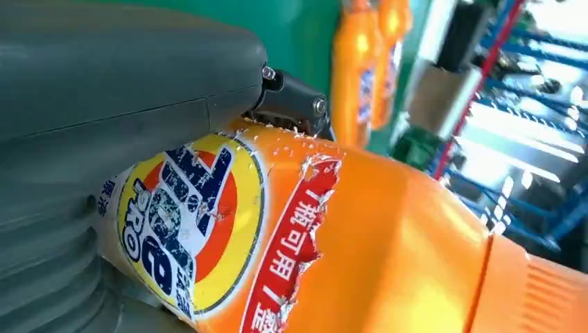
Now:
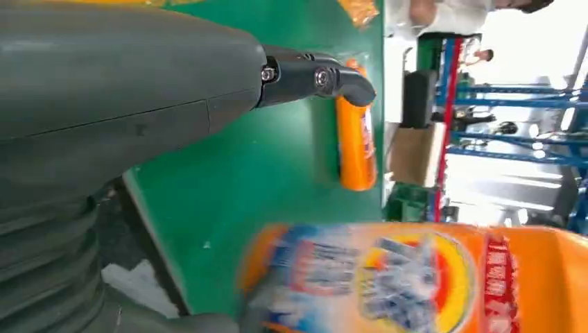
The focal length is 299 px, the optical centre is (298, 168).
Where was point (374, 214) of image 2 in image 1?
[379, 151]
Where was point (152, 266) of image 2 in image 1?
hidden
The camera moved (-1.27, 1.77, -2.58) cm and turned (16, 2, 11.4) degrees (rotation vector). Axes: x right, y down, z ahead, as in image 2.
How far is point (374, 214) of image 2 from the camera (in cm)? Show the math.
Match in image 1: (379, 151)
Lens distortion: small
Corrected for the turn = (379, 151) rotated by (-16, -2, -11.4) degrees = (372, 220)
Parallax in y = 220 − 214 = 6 px, too small to triangulate
Estimated depth ≈ 107.2 cm
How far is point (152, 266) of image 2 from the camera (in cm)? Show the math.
Match in image 1: hidden, so can't triangulate
Estimated depth ≈ 31.9 cm
